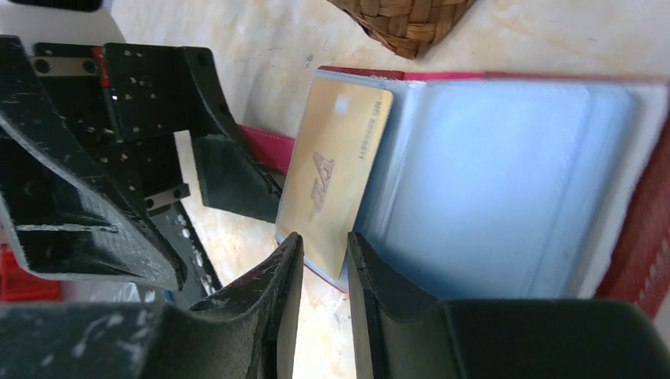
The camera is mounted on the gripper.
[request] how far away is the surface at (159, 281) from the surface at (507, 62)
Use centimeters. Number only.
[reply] 15.5
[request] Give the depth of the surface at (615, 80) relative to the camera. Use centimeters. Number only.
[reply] 10.0
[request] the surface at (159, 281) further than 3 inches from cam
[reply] yes
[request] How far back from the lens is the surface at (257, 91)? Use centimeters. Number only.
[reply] 23.1
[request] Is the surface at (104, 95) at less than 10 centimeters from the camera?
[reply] no
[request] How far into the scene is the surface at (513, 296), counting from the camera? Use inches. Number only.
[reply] 3.8
